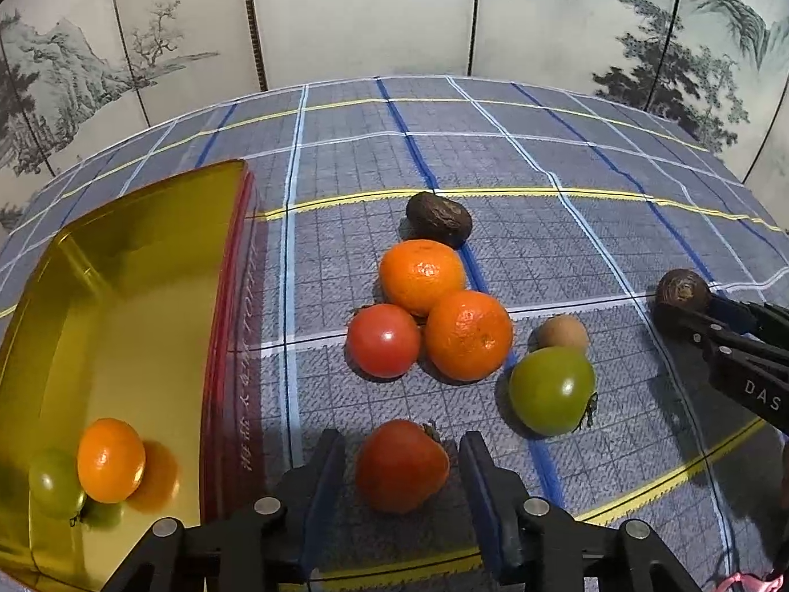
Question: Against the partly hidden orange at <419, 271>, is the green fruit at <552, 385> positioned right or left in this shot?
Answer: Right

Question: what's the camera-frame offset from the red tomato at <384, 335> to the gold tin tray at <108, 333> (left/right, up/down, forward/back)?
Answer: Left 7.2 inches, up 0.2 inches, forward 1.2 inches

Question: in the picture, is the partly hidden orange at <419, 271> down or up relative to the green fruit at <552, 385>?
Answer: Up

